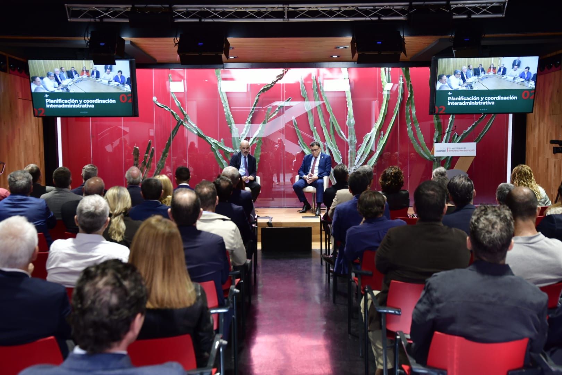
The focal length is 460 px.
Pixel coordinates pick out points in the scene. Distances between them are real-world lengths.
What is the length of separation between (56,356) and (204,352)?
568 millimetres

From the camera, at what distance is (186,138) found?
366 inches

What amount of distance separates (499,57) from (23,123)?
767cm

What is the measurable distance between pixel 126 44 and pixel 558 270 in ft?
21.2

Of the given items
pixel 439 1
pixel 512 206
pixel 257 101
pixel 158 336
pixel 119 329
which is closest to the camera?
pixel 119 329

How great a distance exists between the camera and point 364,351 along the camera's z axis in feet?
11.1

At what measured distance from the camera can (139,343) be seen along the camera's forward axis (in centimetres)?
169

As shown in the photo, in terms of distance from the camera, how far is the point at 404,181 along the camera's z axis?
941cm

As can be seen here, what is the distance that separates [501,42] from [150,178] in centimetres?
579

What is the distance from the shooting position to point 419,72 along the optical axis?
911 cm

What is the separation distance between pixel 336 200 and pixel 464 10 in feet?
10.7

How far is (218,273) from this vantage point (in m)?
2.65

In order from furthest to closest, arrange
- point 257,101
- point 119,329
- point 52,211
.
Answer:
point 257,101 > point 52,211 > point 119,329

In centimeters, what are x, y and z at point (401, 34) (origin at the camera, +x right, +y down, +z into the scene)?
(169, -215, 648)

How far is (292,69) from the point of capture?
9117 mm

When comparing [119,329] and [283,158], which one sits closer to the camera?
[119,329]

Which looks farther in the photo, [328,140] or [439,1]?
[328,140]

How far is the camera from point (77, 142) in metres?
9.16

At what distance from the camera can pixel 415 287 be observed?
2375mm

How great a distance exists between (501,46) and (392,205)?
14.5ft

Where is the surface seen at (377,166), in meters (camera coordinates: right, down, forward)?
(1.96, -0.42, 9.34)

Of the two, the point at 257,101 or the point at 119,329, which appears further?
the point at 257,101

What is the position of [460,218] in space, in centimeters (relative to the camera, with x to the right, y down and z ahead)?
(134, 23, 344)
